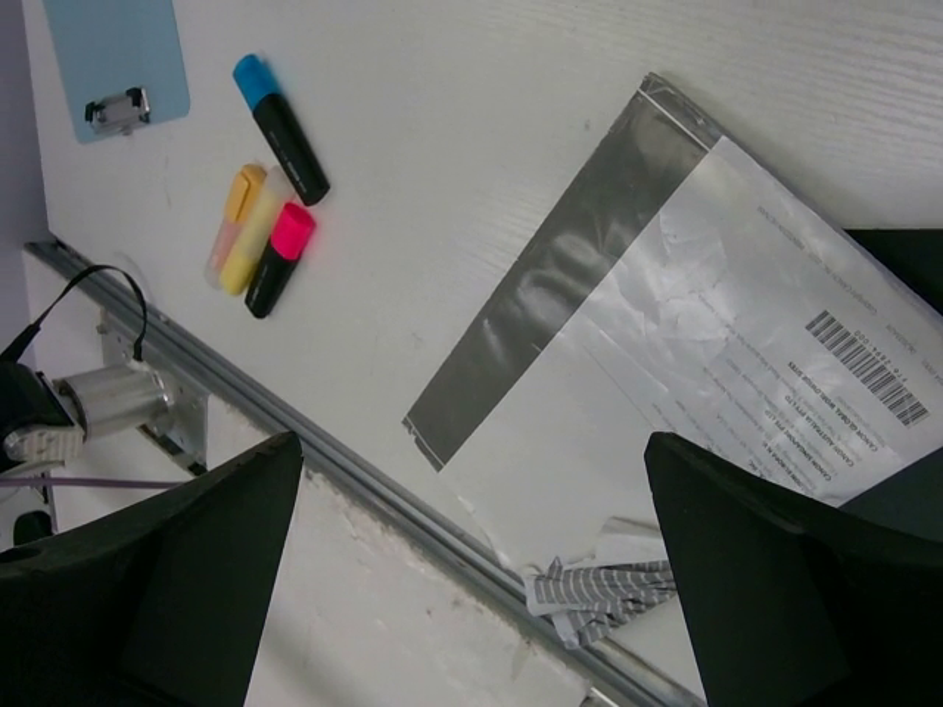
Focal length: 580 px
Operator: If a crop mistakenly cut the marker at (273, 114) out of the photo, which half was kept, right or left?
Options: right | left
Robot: right
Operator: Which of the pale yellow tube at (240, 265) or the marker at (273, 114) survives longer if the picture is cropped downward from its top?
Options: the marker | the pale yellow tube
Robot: the pale yellow tube
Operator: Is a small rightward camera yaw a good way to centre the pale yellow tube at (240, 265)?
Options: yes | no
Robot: no
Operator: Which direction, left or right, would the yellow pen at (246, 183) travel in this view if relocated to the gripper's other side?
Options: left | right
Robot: right
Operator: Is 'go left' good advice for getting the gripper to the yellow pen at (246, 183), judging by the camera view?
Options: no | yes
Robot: yes
